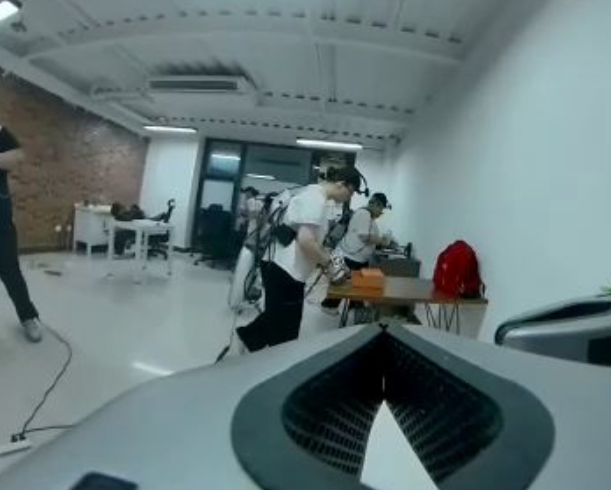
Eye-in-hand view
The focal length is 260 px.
Checking: how far is the point at (x=302, y=46) from my camera right now? Answer: about 2.38 metres
The point at (x=545, y=264): less than 2 metres from camera? Answer: yep
which is deeper the point at (x=220, y=311) or the point at (x=416, y=2) Answer: the point at (x=220, y=311)
The point at (x=213, y=44) — depth? Answer: about 2.55 metres
Depth estimate for the point at (x=431, y=180), please. Answer: about 2.69 metres
What distance is the point at (x=297, y=62) from the camera at? Answer: about 2.73 metres
